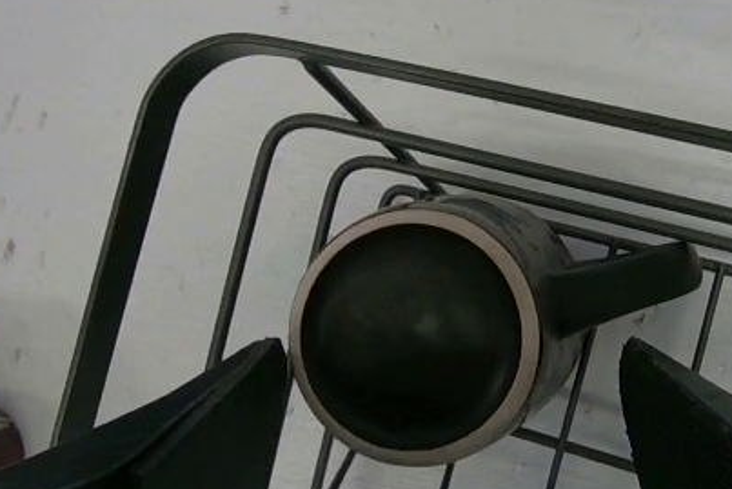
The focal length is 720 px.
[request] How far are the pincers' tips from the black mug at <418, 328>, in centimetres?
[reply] Roughly 1.4 cm.
